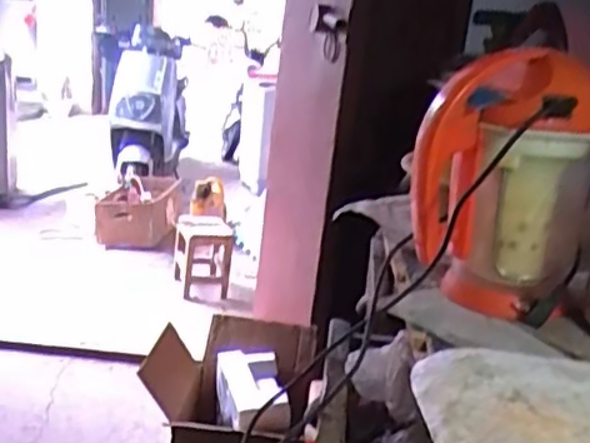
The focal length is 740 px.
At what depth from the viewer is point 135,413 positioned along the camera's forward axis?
1.887 m

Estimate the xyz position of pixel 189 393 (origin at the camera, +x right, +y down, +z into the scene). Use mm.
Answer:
(-223, 363, 1563)

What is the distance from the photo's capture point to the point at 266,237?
2502mm

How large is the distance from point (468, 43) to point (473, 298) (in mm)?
1320

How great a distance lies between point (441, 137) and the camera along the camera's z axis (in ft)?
2.687

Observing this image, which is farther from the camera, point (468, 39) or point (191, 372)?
point (468, 39)

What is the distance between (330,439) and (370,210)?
0.597 meters

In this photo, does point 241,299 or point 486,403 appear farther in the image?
point 241,299

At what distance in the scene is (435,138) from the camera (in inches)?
32.39

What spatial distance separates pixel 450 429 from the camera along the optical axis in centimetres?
57.2

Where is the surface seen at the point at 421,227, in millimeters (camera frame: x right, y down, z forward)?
(152, 7, 883)

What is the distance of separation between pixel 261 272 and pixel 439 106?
5.982ft

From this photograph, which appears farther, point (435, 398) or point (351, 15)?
point (351, 15)

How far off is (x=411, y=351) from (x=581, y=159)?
286 millimetres

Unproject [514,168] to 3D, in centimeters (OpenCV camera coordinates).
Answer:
(24.0, -5.8, 80.2)

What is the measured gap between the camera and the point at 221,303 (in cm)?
278.5

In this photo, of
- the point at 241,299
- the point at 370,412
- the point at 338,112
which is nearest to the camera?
the point at 370,412

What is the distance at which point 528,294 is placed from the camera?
828 millimetres

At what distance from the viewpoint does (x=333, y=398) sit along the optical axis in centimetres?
73.3

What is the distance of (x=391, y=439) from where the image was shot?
71.9cm

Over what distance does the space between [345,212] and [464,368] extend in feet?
1.961

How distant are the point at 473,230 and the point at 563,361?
0.200m

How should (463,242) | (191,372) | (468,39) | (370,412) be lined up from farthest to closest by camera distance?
(468,39) > (191,372) > (463,242) > (370,412)
